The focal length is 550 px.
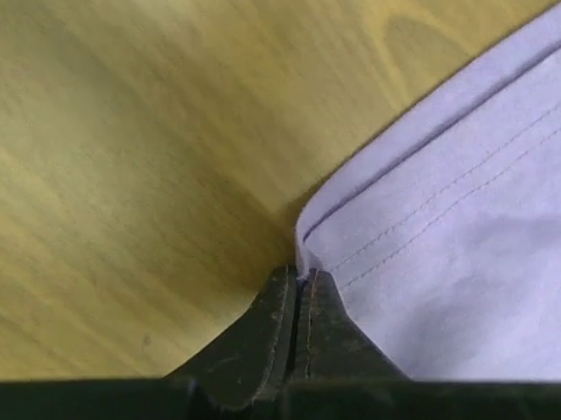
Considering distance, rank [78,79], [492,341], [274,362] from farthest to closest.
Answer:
1. [492,341]
2. [78,79]
3. [274,362]

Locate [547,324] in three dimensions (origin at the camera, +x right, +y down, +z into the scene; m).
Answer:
(0.081, 0.035, 0.157)

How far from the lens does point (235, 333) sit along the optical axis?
98 mm

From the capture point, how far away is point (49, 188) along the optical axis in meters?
0.137

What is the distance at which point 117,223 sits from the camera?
141 mm

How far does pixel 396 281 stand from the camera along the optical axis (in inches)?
5.89

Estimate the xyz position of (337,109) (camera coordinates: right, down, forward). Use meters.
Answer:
(0.015, -0.026, 0.138)

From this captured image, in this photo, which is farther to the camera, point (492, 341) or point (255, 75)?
point (492, 341)

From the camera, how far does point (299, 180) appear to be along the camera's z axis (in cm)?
14.3

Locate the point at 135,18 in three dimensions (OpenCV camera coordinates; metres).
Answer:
(-0.033, -0.044, 0.128)

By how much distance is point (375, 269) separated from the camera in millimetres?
148

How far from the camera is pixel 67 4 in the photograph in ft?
0.411

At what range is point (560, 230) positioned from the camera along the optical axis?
0.149 meters

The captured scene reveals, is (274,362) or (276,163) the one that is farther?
(276,163)

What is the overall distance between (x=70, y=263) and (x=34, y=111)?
3.8 centimetres

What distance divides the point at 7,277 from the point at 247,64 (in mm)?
80

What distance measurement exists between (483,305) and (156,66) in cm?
10.9

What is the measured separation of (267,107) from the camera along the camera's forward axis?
13.6 centimetres

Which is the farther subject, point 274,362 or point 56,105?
point 56,105

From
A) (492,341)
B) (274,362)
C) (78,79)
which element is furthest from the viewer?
(492,341)

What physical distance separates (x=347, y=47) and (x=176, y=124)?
4.6 cm

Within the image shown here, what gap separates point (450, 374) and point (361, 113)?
3.25 inches
